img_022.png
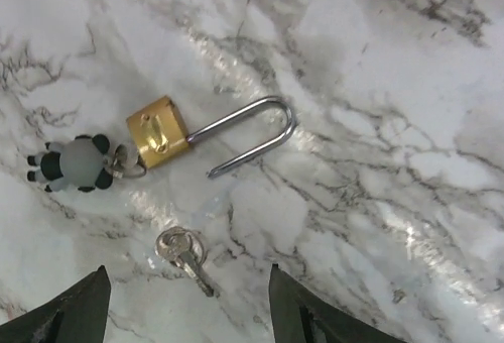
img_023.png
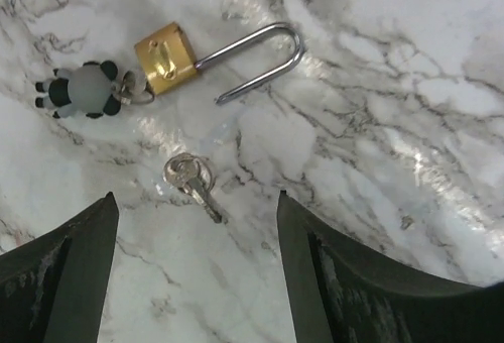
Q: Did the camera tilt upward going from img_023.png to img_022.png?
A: yes
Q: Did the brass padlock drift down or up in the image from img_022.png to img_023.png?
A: up
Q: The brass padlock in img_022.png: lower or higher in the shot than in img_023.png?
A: lower
